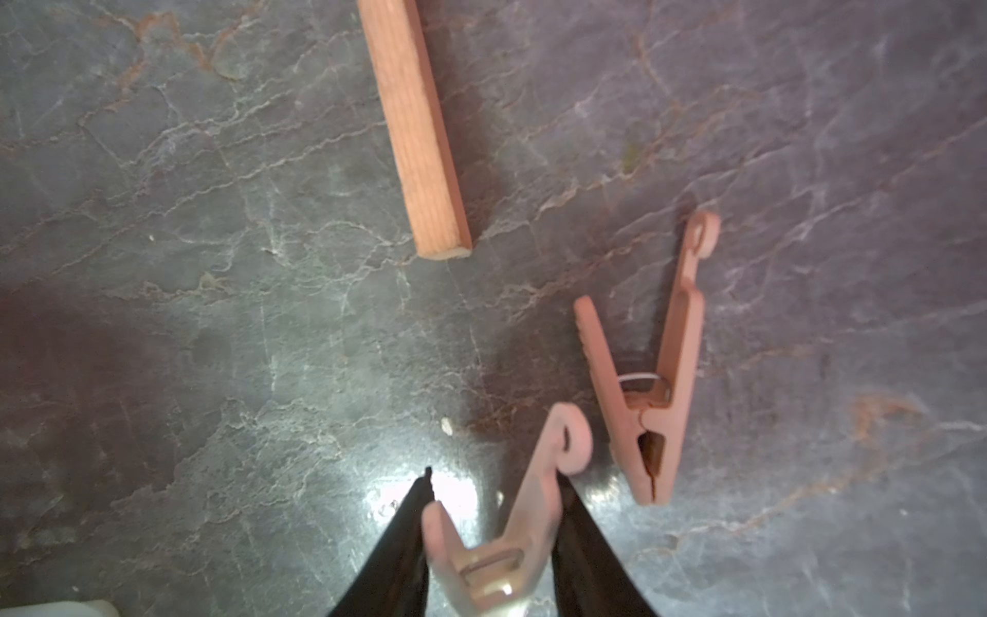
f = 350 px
### How far into the scene is the clothespin at <645, 418>, counting from the camera?
Roughly 95 mm.

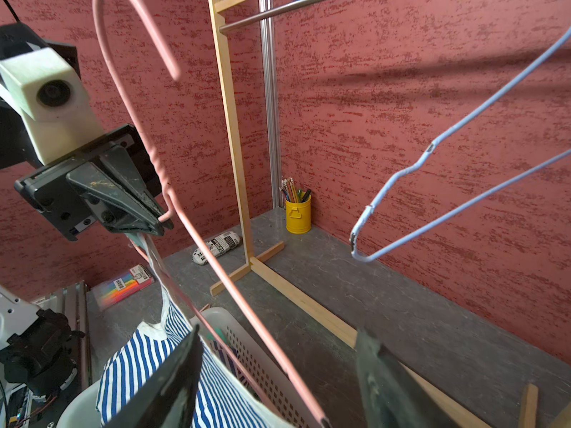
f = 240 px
### How far into the scene is the basket at <274, 382>, counting from the camera?
Roughly 359 mm.

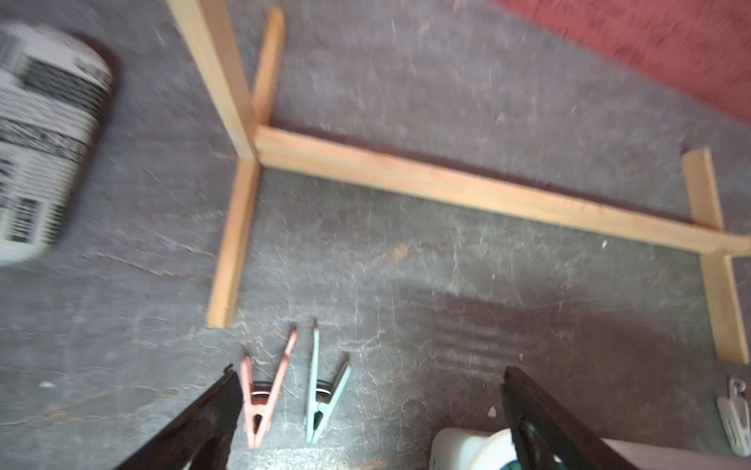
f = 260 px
### How far into the scene is the pale pink clothespin, counting from the camera?
Roughly 197 mm.

